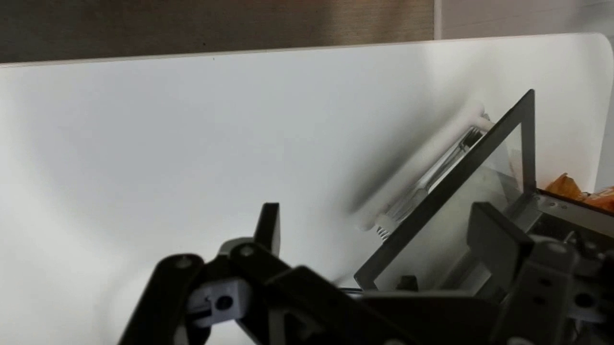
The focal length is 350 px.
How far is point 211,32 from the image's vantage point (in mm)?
1049

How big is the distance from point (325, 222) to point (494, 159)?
215 mm

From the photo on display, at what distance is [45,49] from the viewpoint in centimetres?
87.5

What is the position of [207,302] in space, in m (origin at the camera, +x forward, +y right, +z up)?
(0.109, -0.031, -0.040)

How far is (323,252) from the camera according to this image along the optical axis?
0.359 meters

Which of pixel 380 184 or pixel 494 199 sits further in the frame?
pixel 494 199

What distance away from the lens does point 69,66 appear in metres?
0.226

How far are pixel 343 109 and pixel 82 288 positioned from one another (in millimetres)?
257

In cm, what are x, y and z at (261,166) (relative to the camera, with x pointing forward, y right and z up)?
(30.4, -4.1, 0.7)

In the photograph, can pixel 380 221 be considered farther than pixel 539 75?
No

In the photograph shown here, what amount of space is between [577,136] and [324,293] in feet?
2.006

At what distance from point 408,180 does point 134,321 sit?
0.345m

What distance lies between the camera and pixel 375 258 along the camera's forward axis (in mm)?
317

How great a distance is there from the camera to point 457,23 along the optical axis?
1.248m

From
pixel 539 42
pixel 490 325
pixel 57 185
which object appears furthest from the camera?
pixel 539 42

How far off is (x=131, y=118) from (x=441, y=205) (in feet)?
0.918

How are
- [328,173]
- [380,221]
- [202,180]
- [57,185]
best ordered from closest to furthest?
[57,185], [202,180], [328,173], [380,221]

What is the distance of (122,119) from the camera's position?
247 millimetres

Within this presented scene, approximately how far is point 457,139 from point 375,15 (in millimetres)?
1037

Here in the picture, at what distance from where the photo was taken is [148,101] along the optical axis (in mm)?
252

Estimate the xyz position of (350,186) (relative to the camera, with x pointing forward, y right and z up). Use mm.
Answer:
(356, 42, -13)

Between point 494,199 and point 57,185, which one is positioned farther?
point 494,199

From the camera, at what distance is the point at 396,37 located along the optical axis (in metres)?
1.347
